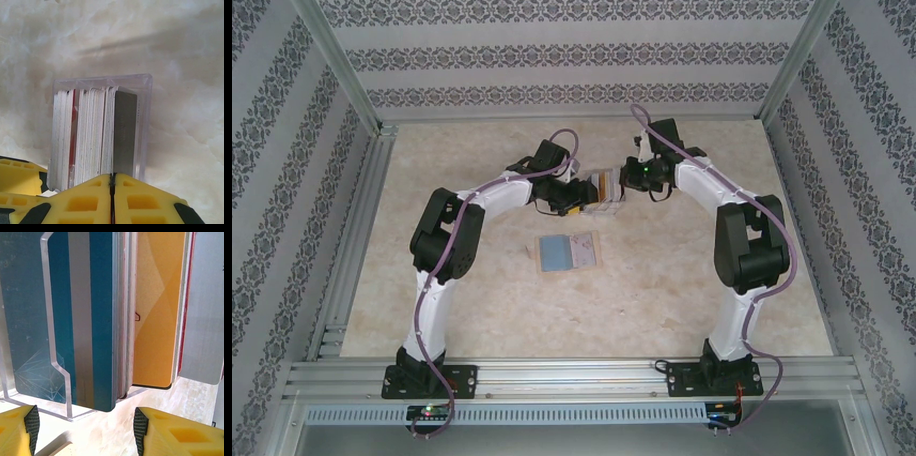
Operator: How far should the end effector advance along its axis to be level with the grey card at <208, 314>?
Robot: About 3.5 centimeters.
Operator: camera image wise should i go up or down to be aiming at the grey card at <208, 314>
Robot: Up.
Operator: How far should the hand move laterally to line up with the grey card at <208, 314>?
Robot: Right 6.8 centimeters.
